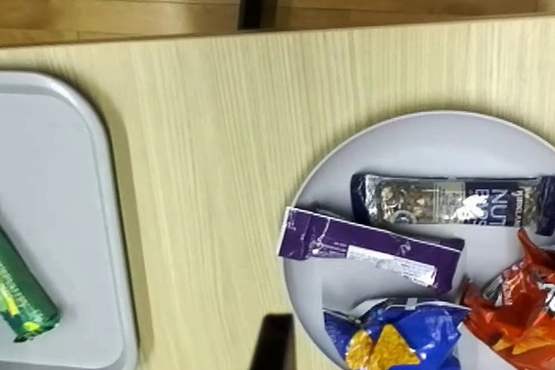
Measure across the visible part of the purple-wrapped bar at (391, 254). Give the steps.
Physical size ≈ 14.4 cm
Opposite edges: (281, 233), (456, 267)
Apparent size = √((456 - 281)² + (267 - 233)²) = 178 px
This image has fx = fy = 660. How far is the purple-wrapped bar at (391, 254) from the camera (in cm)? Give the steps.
Depth = focal length · physical size / apparent size = 660 · 14.4 / 178 = 53.4 cm
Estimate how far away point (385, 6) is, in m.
1.14
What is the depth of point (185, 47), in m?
0.50
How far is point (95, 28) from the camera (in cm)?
122.4
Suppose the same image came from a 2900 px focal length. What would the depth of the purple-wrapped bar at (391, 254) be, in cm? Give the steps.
Depth = focal length · physical size / apparent size = 2900 · 14.4 / 178 = 234.6 cm
